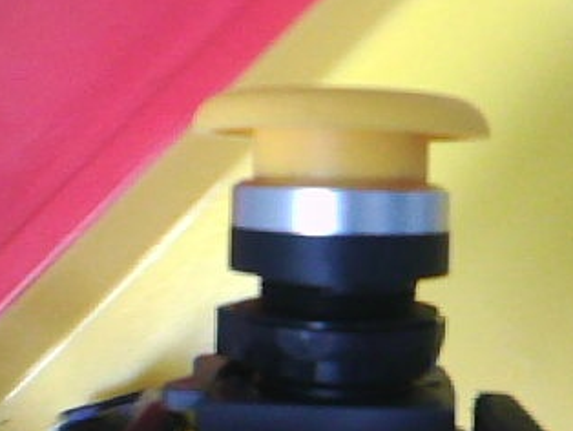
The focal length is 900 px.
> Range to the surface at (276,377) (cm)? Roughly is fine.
Around 10 cm.
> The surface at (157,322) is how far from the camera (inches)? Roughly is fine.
Roughly 11 in from the viewpoint.
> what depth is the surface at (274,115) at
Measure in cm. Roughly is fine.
Maybe 10 cm.
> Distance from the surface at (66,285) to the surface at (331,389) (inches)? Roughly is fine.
Around 7 in, point to point.
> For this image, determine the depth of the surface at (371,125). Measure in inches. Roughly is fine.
Its depth is about 4 in.
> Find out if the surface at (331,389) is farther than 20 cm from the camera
No
